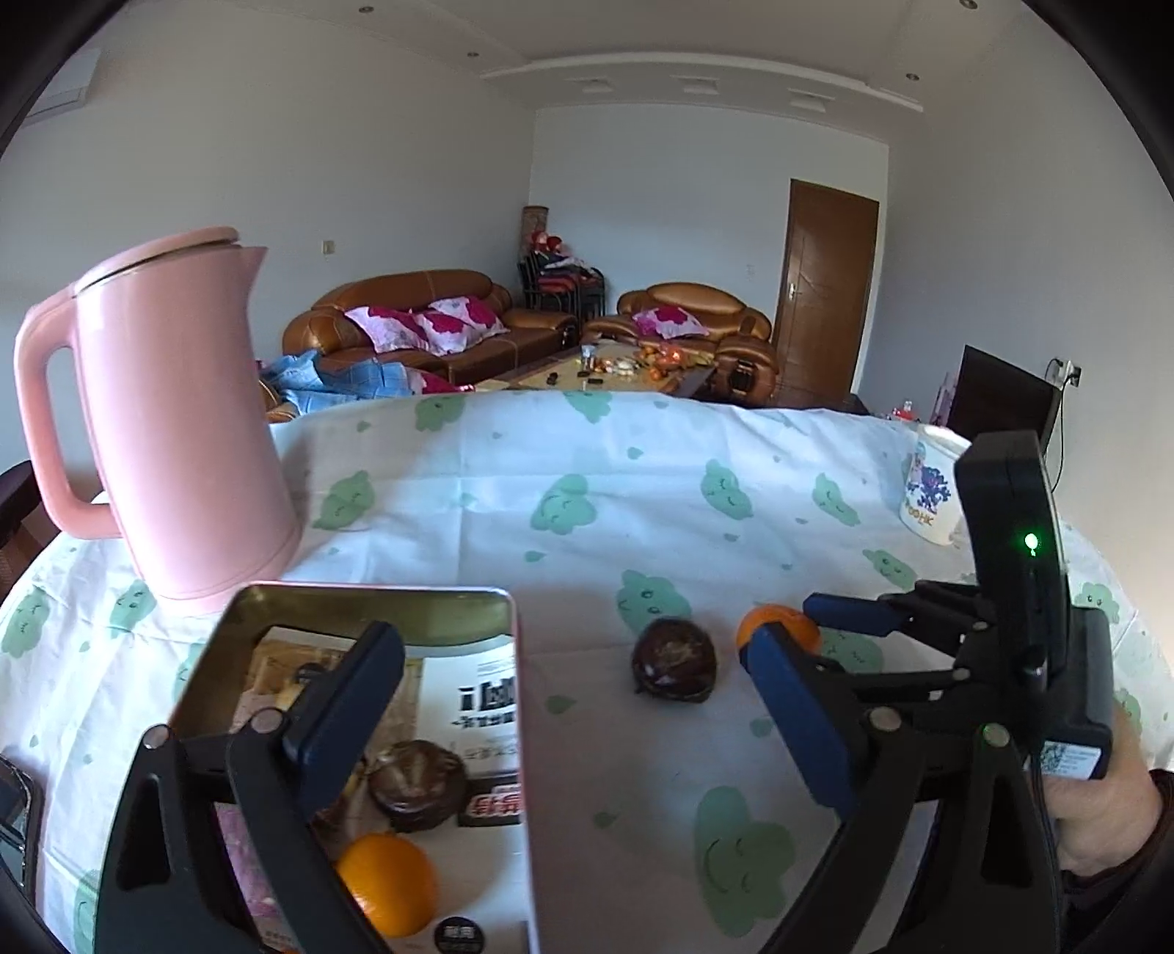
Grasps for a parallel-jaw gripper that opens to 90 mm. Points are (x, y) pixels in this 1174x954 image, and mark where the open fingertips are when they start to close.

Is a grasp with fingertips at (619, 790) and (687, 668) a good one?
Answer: No

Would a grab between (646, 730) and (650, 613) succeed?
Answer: Yes

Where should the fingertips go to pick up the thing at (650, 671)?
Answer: [[635, 617], [737, 718]]

